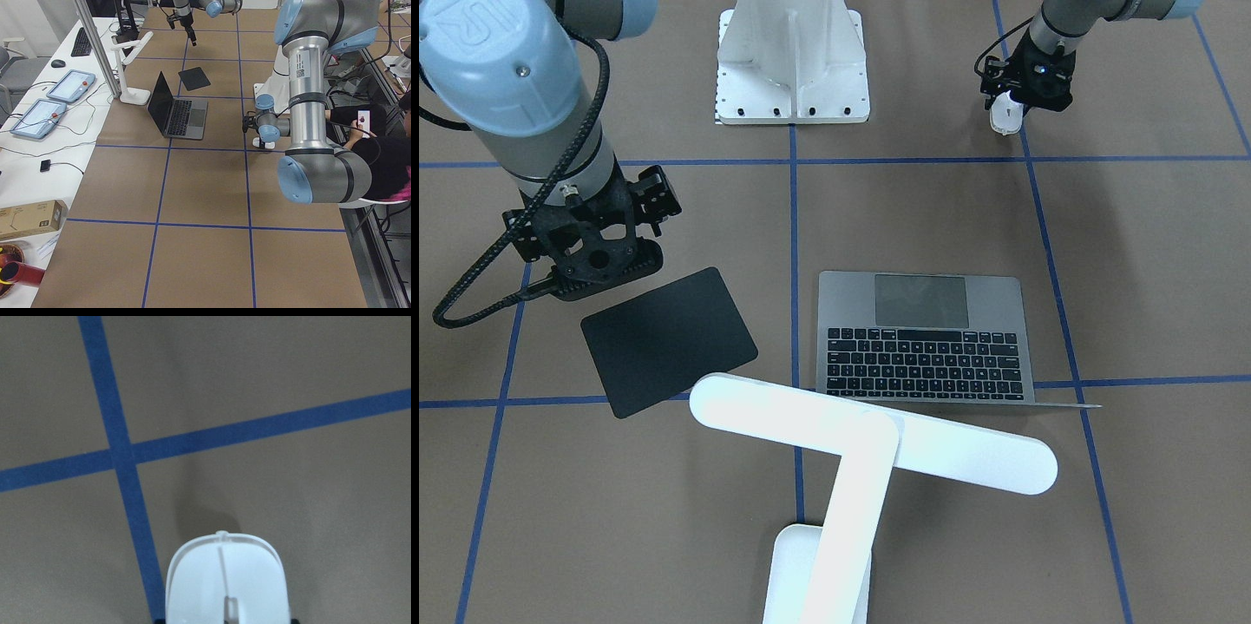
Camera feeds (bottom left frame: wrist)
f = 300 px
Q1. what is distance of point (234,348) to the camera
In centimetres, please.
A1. 15.0

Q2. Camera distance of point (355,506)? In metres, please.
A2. 0.166

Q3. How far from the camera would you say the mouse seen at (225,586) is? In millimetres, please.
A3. 145

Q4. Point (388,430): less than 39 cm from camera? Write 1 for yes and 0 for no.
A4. 1

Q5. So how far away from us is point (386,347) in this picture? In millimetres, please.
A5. 156

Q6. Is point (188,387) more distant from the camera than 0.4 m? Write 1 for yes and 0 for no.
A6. 0

